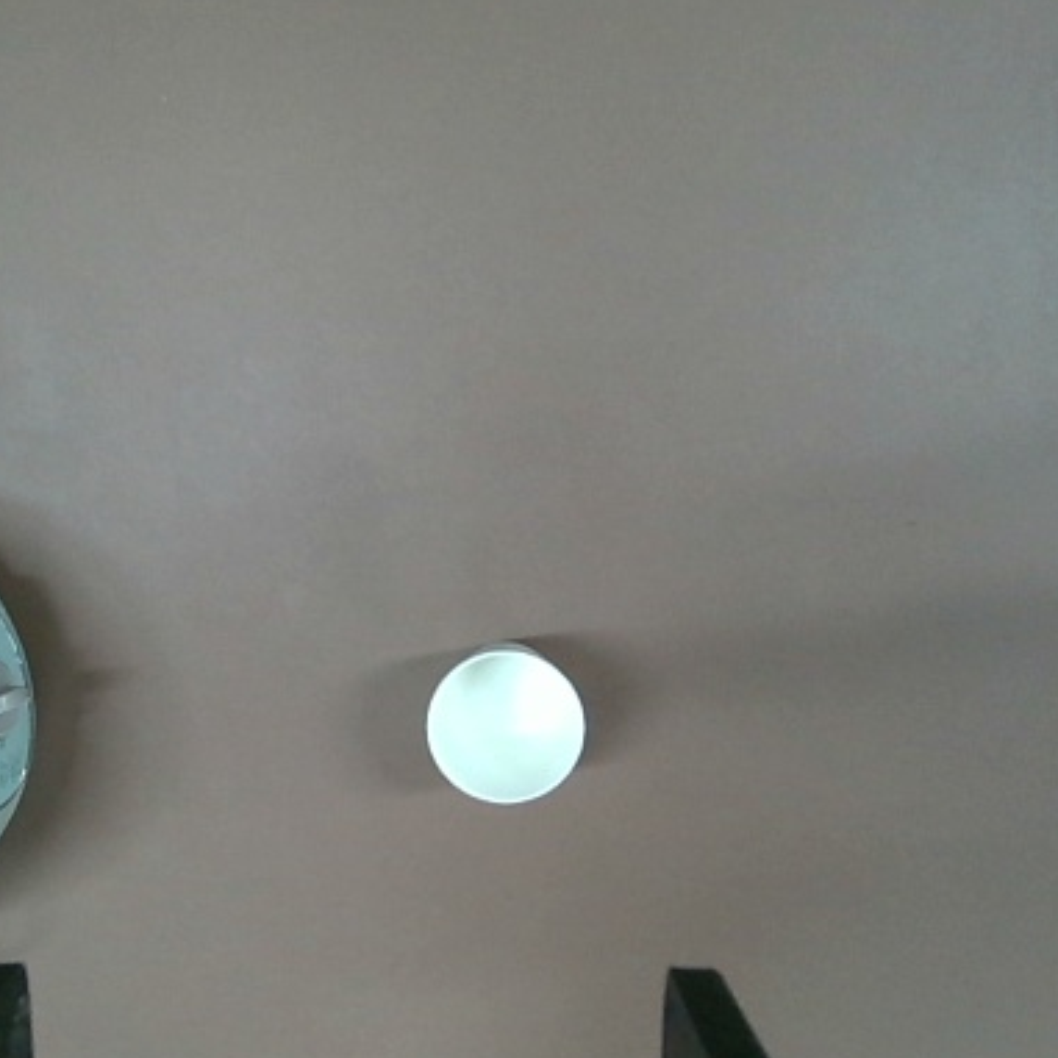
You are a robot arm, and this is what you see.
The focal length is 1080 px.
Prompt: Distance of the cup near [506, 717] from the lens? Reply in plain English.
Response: In this image, the depth of the cup near [506, 717] is roughly 52.4 cm.

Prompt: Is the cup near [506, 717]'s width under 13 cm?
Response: yes

